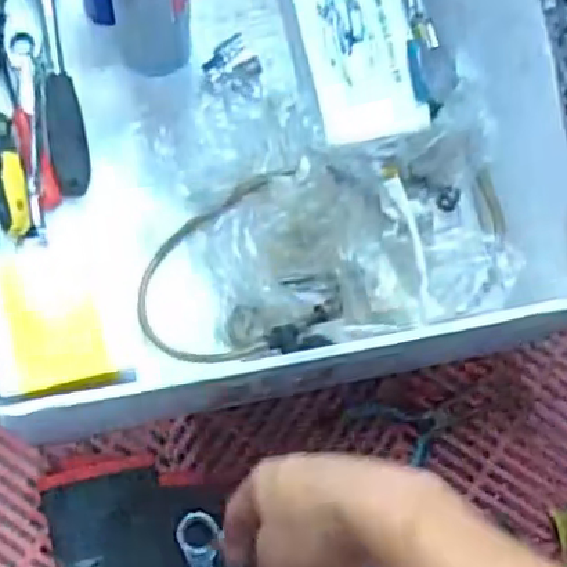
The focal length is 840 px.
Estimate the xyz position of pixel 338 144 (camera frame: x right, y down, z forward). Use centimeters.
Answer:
(4.4, -11.2, 72.0)

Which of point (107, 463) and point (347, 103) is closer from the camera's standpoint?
point (107, 463)

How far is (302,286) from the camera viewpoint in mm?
727

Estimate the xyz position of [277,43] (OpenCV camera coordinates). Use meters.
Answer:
(-0.008, -0.213, 0.792)

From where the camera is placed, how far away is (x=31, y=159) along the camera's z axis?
706mm

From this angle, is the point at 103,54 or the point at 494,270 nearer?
the point at 494,270

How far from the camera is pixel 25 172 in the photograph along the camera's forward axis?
704 mm

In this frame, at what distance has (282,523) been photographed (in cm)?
41.1

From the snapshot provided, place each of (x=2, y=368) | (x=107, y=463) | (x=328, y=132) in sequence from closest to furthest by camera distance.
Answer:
(x=2, y=368) → (x=107, y=463) → (x=328, y=132)

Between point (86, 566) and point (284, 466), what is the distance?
244mm

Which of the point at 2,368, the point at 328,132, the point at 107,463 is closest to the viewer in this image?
the point at 2,368

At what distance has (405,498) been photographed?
0.368m

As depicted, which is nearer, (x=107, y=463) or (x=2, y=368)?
(x=2, y=368)

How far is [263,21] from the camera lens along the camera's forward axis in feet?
2.659

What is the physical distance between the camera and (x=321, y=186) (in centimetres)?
69.2

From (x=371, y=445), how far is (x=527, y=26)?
0.350 meters

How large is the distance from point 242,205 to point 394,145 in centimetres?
13.7

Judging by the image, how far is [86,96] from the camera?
0.756 meters

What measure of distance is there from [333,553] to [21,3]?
0.588 meters

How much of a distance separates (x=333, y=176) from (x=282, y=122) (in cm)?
9.7

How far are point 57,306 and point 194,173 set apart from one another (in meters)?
0.164

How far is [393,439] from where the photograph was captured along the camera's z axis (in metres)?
0.714

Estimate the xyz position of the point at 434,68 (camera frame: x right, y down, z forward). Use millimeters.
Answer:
(130, -184, 775)
